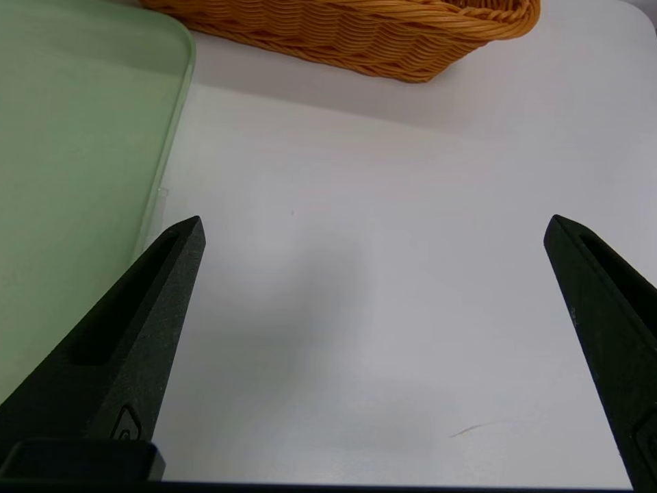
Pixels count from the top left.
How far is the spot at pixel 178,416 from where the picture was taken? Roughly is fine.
9 in

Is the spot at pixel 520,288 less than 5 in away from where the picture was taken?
No

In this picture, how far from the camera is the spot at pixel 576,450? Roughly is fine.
10 in

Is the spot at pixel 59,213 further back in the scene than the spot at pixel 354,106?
No

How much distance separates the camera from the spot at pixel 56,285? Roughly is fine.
10 in

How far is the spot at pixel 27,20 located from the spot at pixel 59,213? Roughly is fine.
6 in

